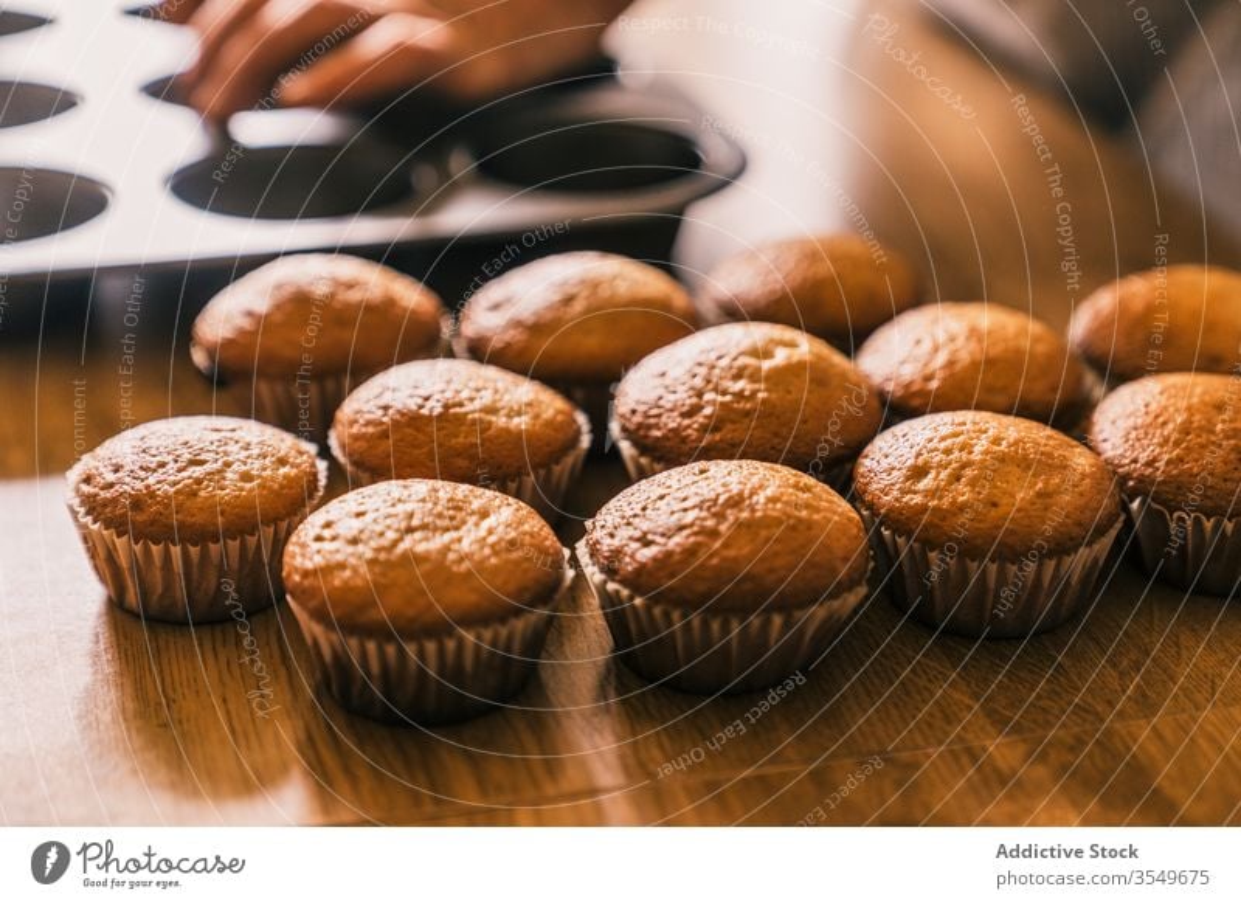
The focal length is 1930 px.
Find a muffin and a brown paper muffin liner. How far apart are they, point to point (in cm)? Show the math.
Muffin: at (726, 573), depth ≈ 47.0 cm
Brown paper muffin liner: at (715, 638), depth ≈ 47.4 cm
Gap across the image ≈ 1.6 cm
Depth gap = 47.4 − 47.0 = 0.4 cm
Distance = √(gap across the image² + depth gap²) = √(1.6² + 0.4²) = 1.6 cm
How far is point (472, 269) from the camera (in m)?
0.635
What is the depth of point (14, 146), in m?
0.635
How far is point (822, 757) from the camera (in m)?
0.467
